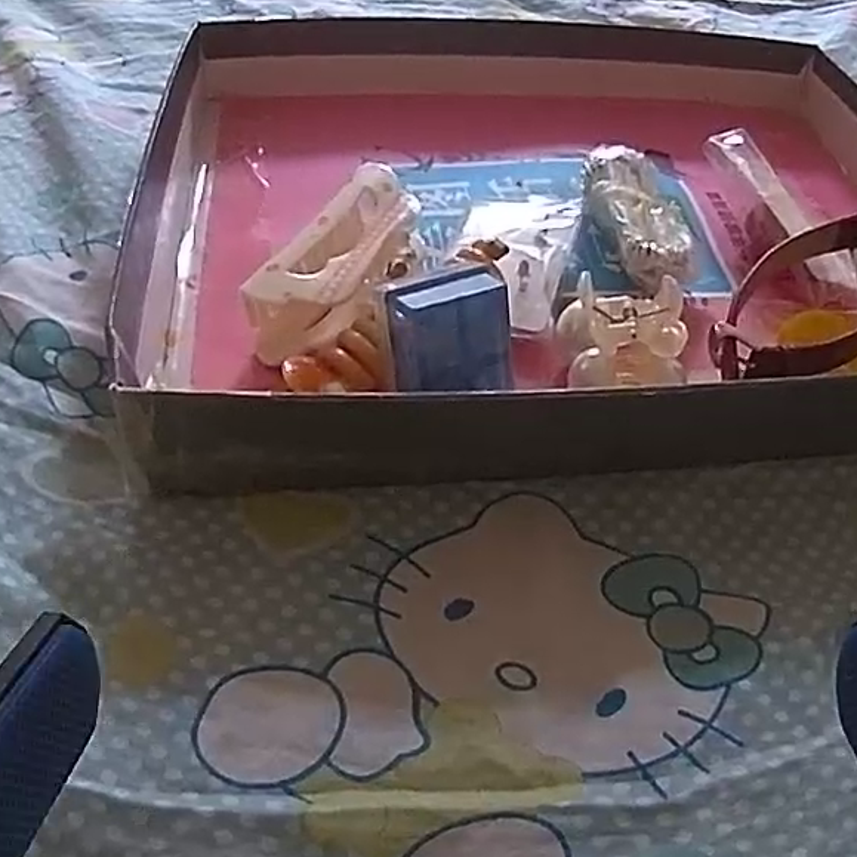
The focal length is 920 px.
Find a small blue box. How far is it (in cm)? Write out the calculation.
Pixel: (450, 324)
Endpoints: (389, 332), (509, 326)
Size in the image = sqrt((509 - 389)**2 + (332 - 326)**2) = 120 px
Physical size ~ 3.2 cm
Distance from the camera = focal length * physical size / size in the image = 920 * 3.2 / 120 = 24.5 cm
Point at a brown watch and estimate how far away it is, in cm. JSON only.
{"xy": [853, 237], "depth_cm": 30.0}
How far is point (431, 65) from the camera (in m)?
0.395
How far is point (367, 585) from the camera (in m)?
0.222
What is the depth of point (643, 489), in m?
0.255
